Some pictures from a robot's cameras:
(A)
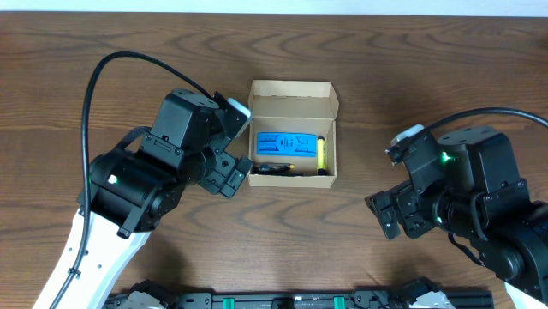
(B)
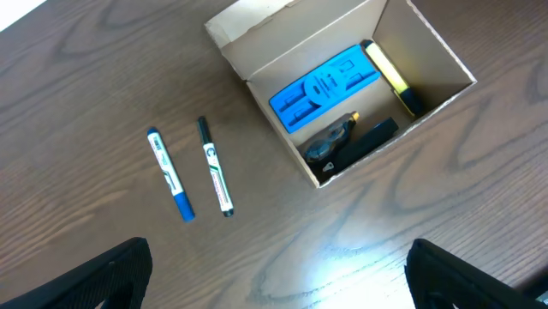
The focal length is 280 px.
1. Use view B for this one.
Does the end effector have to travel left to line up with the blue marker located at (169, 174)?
Yes.
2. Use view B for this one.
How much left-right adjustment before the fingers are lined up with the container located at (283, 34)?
Right by 0.8 centimetres.
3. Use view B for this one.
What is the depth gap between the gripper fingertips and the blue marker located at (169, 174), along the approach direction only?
25.5 centimetres.
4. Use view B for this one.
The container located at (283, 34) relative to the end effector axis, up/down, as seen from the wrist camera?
Up by 5.5 centimetres.
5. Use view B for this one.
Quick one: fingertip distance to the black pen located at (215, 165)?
28.8 centimetres.
